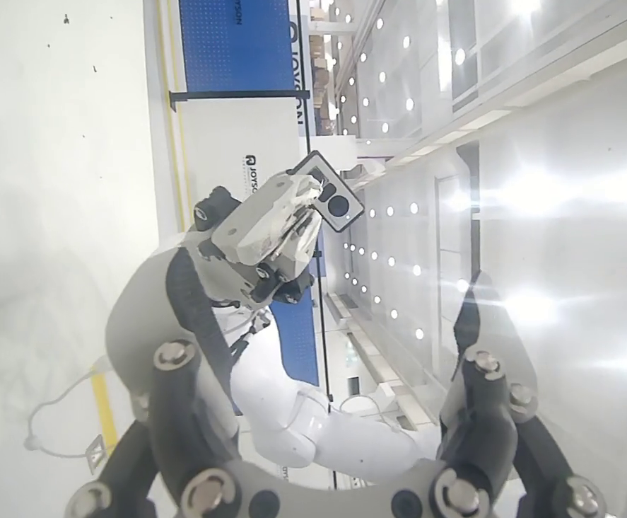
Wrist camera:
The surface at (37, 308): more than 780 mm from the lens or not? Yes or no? no
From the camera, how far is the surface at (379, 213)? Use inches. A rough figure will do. about 276 in
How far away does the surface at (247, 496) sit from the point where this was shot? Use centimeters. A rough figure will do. about 6 cm
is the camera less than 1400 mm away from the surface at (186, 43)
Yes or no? no
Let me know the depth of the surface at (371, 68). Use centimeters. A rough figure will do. about 639 cm
